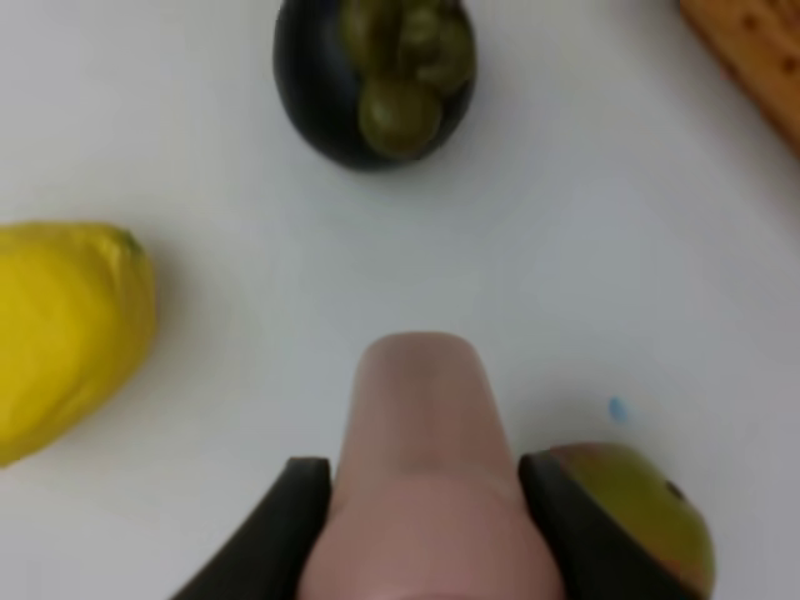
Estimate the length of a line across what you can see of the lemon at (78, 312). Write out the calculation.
True span ≈ 5.5 cm
Endpoints: (78, 223), (78, 420)
Span in pixels = 420 - 223 = 197 px
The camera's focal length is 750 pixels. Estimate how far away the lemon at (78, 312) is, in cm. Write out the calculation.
Depth = focal length × true span / span in pixels = 750 × 5.5 / 197 = 20.9 cm
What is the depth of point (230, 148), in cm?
26.0
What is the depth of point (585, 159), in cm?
28.2
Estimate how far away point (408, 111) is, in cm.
20.0
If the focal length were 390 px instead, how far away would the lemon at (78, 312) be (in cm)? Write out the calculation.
Depth = focal length × true span / span in pixels = 390 × 5.5 / 197 = 10.9 cm
